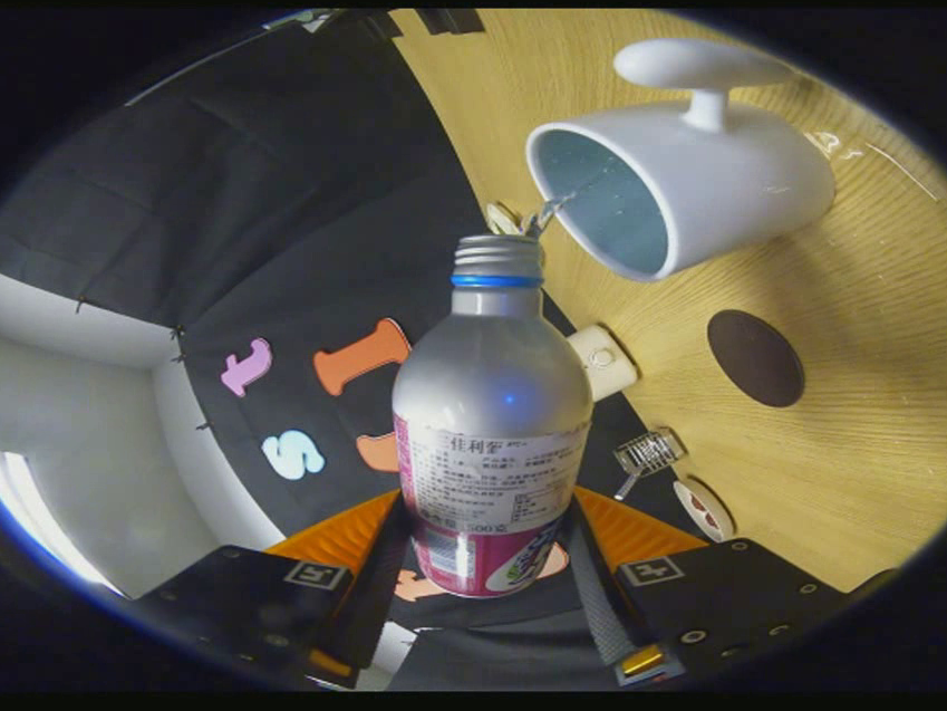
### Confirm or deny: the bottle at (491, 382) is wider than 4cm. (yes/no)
yes

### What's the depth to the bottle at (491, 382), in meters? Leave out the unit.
0.091

